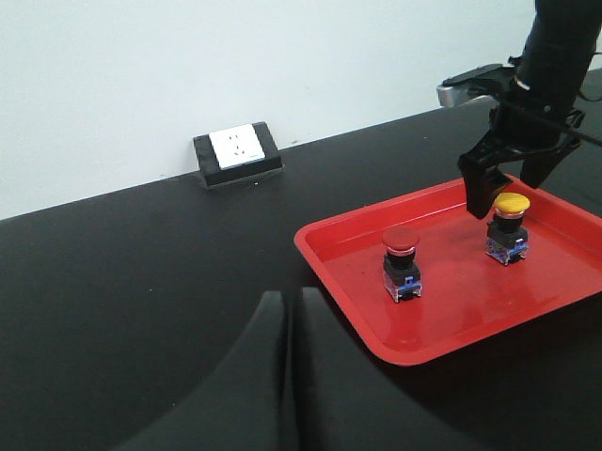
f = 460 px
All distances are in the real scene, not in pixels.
* **the point at (280, 333) to the point at (147, 426) straight line:** 15 inches
* **the point at (186, 415) vs the point at (348, 323) farther:** the point at (348, 323)
* **depth of the point at (102, 31):** 30 inches
* **the point at (147, 426) camera distance:** 16 inches
